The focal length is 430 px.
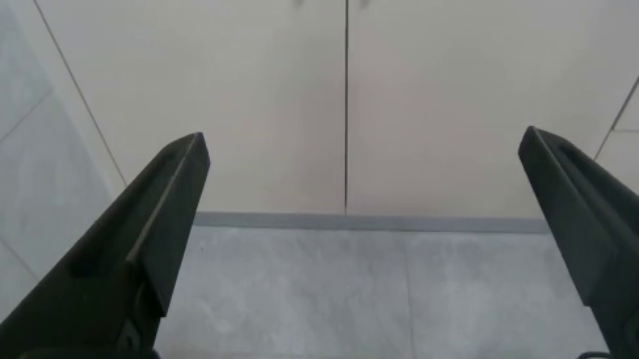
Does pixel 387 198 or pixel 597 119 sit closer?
pixel 597 119

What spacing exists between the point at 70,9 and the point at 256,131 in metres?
0.309

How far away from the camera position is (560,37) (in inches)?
22.05

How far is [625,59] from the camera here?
580 mm

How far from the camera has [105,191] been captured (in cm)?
83.1

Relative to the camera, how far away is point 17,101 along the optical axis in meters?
0.595

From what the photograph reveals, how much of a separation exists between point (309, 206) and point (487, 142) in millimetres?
359

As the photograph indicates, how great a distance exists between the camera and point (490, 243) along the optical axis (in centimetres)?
94.6

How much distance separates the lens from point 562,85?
2.024 ft

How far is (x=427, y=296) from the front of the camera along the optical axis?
874 mm

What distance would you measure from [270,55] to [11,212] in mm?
418

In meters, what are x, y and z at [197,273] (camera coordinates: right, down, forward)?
(-0.260, 0.199, 0.935)

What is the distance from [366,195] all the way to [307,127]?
204 millimetres

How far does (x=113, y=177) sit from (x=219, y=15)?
0.418 meters

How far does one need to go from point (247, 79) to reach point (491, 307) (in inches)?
25.32

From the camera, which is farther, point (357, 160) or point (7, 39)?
point (357, 160)

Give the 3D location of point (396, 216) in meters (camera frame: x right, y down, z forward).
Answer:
(0.174, 0.081, 0.952)

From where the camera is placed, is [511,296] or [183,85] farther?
[511,296]

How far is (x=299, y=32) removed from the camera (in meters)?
0.577

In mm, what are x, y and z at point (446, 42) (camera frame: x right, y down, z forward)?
(177, -190, 577)

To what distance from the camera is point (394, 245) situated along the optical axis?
0.958 meters
